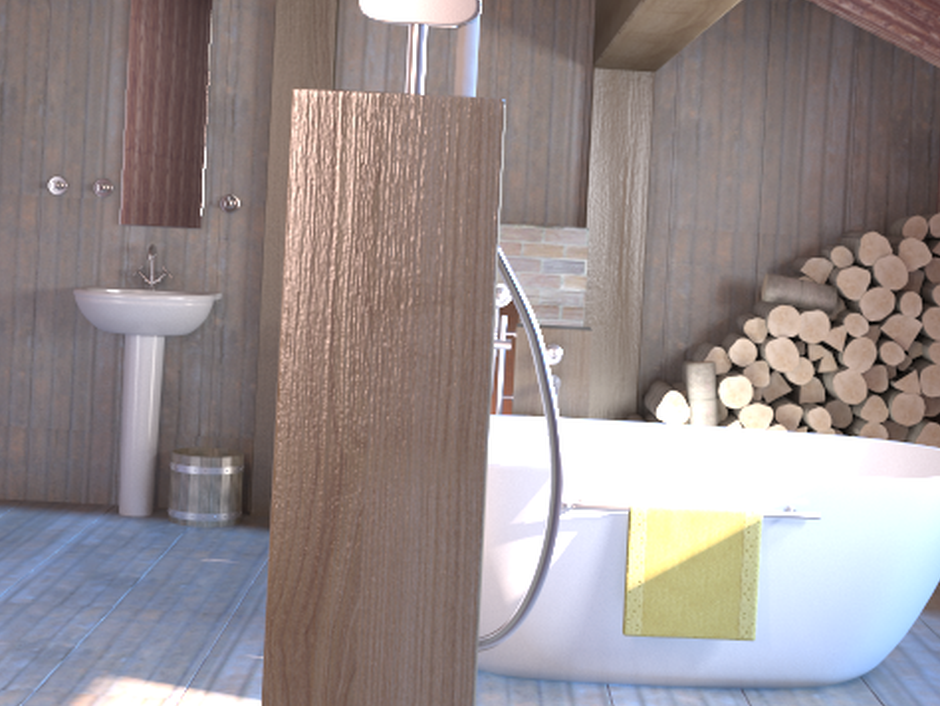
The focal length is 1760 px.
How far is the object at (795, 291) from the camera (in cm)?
719.5
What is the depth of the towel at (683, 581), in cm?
484.2
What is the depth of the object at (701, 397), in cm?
713.0
